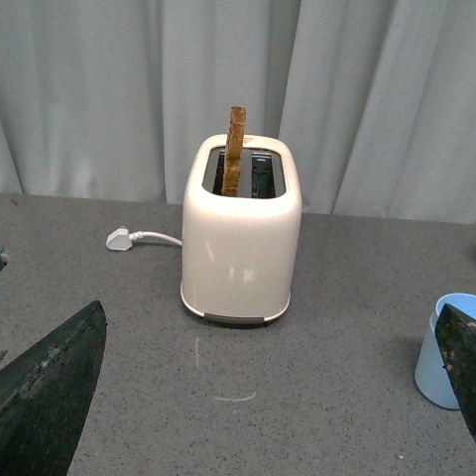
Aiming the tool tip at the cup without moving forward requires 192 millimeters right and 243 millimeters down.
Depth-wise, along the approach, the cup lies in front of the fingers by 197 millimeters.
